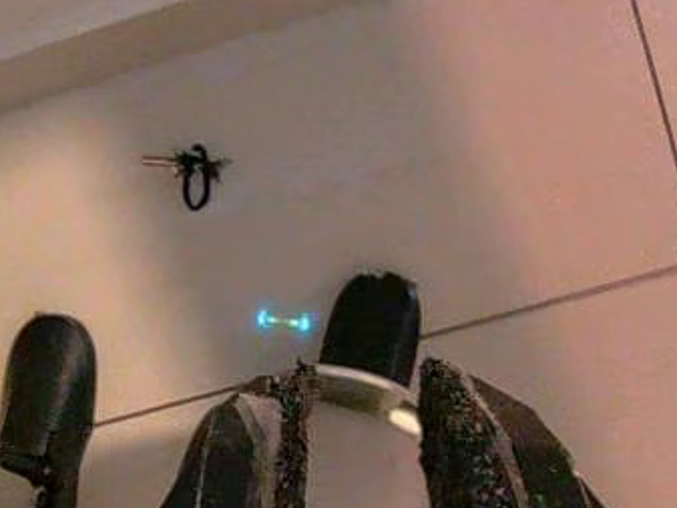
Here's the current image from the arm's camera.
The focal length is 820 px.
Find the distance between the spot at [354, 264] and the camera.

645 mm

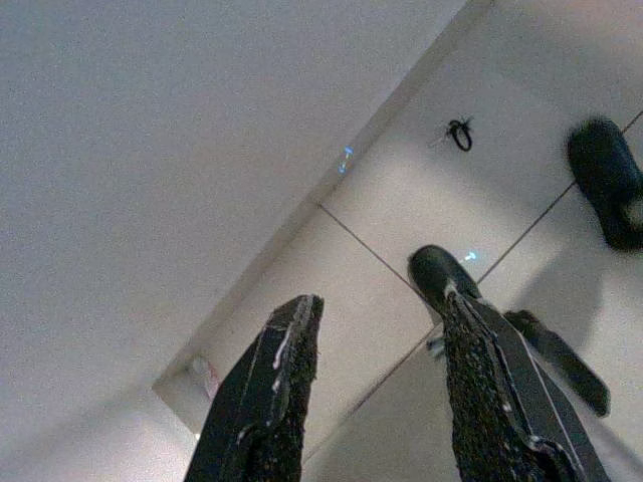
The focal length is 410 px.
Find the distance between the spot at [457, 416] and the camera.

95 mm

